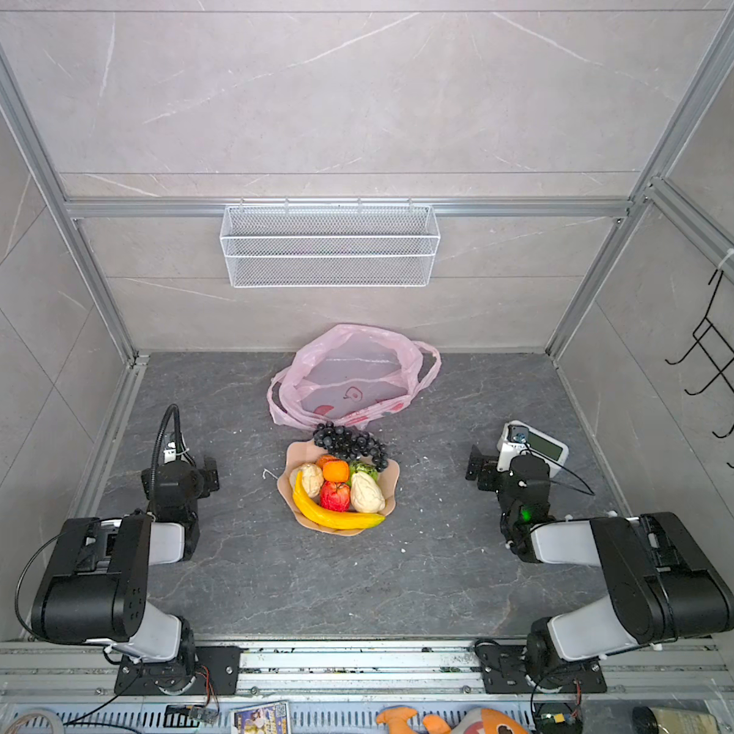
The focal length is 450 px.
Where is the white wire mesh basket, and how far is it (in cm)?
(267, 252), 90.1 cm
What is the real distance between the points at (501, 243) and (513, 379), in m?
0.36
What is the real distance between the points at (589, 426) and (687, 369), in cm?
31.4
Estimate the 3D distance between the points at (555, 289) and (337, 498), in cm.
75.4
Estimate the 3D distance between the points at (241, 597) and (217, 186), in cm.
81.0
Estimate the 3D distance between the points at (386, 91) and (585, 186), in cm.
46.6
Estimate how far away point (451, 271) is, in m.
1.07
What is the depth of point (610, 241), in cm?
99.9
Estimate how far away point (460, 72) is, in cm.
76.3
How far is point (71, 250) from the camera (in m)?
0.98
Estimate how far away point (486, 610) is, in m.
0.82
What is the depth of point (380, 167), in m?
0.89
